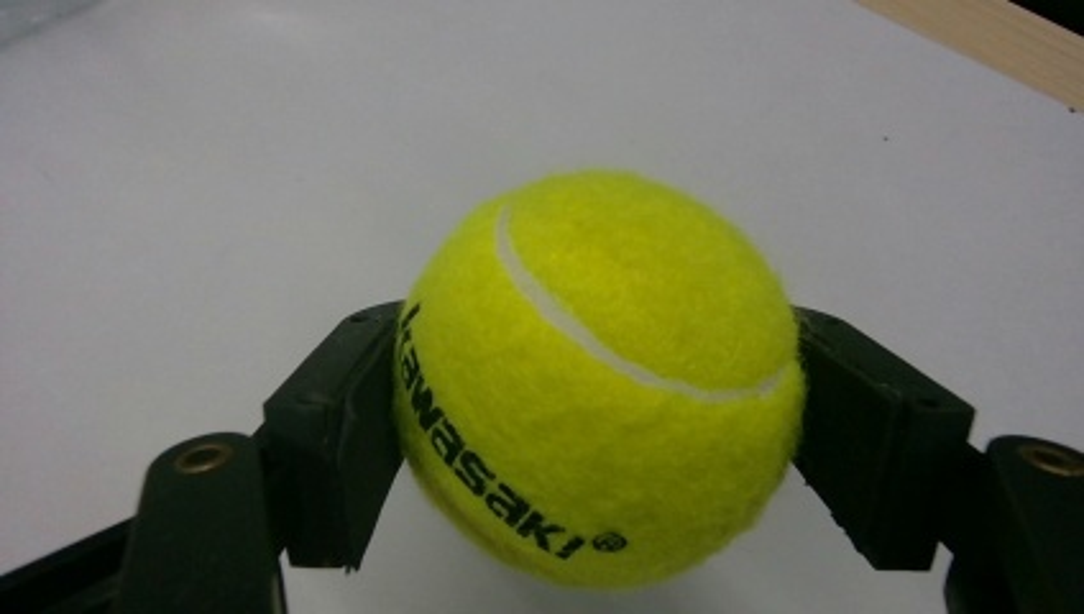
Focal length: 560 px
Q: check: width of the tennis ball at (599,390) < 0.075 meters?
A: Yes
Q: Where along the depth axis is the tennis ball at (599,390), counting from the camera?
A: About 0.067 meters
